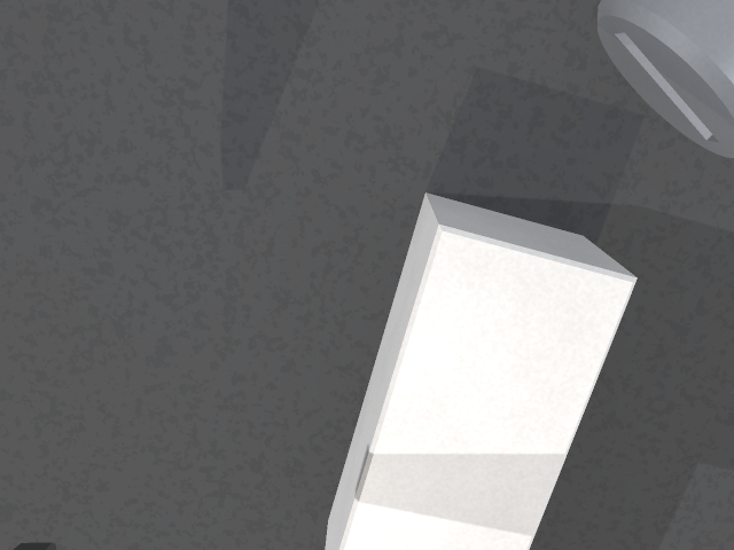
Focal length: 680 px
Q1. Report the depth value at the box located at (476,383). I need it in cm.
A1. around 11.9 centimetres

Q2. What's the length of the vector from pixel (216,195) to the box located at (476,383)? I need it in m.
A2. around 0.067 metres

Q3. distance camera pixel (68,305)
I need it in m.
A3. around 0.151 metres

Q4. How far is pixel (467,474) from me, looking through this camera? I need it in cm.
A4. around 12.4 centimetres

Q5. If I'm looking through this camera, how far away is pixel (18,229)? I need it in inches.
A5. around 5.8 inches

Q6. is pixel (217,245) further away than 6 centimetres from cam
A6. yep

